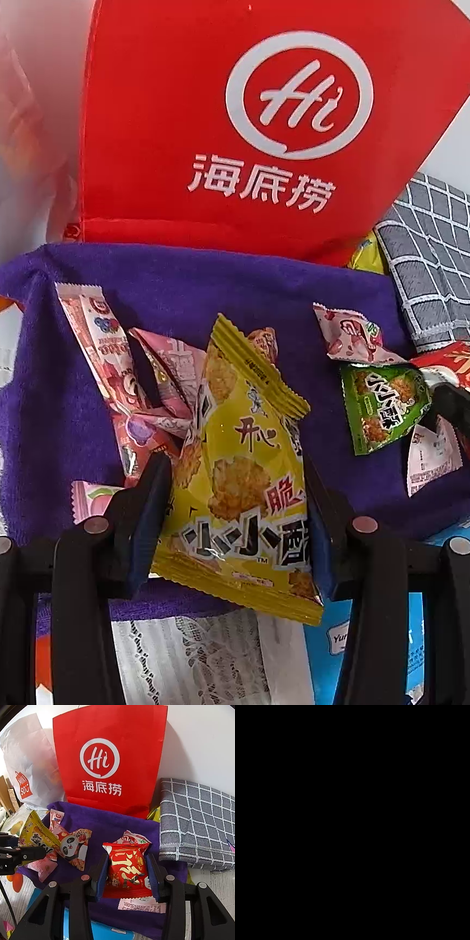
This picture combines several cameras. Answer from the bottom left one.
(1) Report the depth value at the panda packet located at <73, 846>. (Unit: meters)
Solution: 0.192 meters
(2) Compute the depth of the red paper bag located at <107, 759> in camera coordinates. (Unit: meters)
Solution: 0.180 meters
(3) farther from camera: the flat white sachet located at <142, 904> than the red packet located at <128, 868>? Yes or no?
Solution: Yes
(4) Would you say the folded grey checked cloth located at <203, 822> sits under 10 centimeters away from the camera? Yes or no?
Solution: No
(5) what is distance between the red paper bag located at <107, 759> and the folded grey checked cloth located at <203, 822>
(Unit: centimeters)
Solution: 24.6 centimeters
